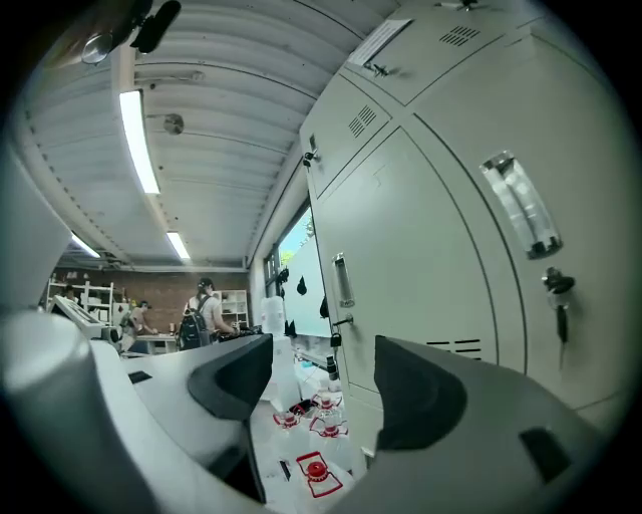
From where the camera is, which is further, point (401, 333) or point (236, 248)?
point (236, 248)

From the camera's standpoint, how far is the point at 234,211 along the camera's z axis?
2.316 m

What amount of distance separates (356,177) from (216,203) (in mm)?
2566

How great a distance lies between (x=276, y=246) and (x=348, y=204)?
3001 millimetres

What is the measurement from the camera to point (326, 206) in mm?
354

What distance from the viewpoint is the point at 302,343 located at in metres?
2.165

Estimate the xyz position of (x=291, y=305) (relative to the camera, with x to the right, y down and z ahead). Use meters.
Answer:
(-0.489, 0.744, 2.405)

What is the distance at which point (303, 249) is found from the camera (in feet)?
6.755

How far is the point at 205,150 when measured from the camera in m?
1.234

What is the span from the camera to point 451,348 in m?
0.127

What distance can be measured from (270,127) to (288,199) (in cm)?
90.5

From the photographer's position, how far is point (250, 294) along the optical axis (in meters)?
3.899

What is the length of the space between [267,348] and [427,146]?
286 mm

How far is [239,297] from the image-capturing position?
3750 millimetres

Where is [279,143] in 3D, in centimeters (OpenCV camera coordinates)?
(-47.7, -134.4, 144.2)

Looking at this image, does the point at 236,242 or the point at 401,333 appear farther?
the point at 236,242

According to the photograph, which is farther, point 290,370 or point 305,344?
point 305,344
